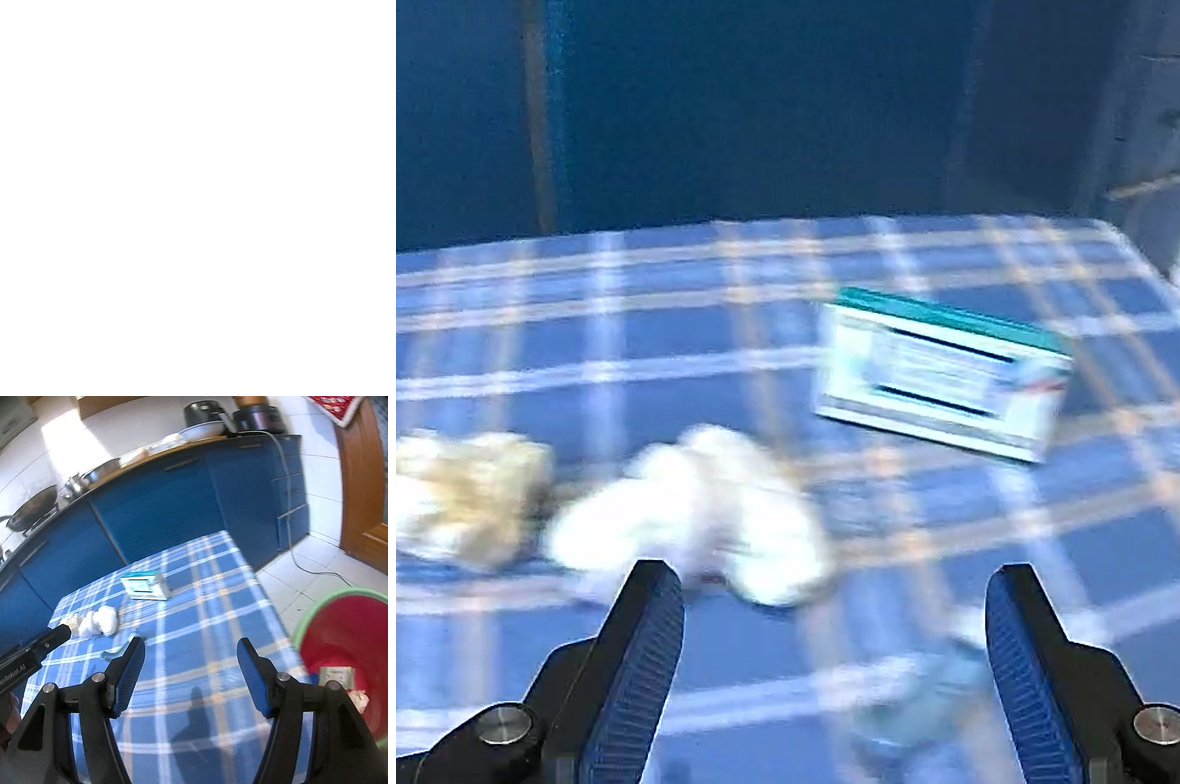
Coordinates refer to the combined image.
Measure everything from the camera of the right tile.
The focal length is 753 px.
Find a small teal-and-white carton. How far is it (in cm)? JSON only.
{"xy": [946, 375], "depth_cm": 27.6}
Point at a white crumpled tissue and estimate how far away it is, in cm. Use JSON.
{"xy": [701, 515], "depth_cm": 21.3}
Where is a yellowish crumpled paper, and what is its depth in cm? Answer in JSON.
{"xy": [453, 496], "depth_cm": 20.3}
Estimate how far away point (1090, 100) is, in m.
0.934
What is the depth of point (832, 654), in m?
0.223
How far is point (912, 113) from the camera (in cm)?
74.8
